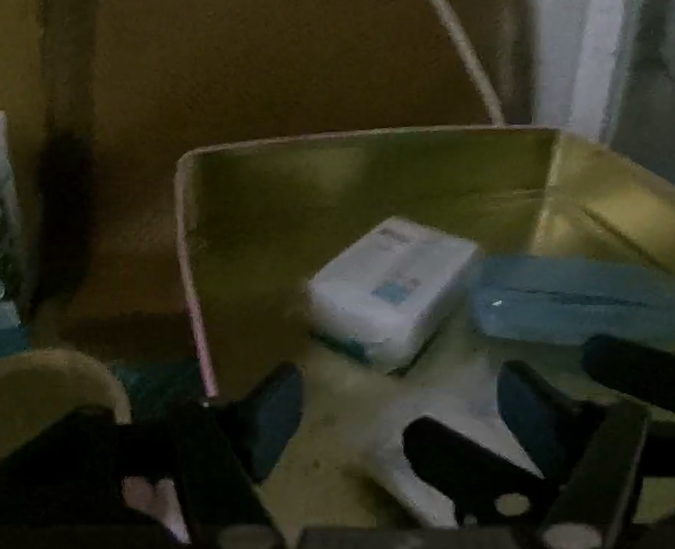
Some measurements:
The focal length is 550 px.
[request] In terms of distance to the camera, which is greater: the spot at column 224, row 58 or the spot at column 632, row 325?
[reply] The spot at column 224, row 58.
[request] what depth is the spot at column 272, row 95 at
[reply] 360 mm.
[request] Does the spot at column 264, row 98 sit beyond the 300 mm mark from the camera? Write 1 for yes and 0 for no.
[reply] 1
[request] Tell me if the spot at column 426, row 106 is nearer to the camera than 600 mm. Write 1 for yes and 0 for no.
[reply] 1
